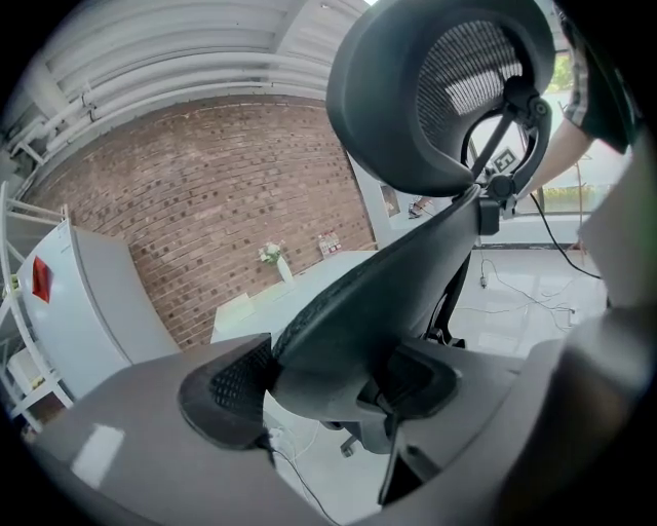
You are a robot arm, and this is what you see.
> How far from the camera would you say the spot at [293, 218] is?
approximately 52.0 inches
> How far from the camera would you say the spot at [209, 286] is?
approximately 37.9 inches
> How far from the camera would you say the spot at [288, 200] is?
approximately 51.0 inches
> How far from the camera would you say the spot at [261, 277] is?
approximately 46.4 inches
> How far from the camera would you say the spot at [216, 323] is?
approximately 29.6 inches
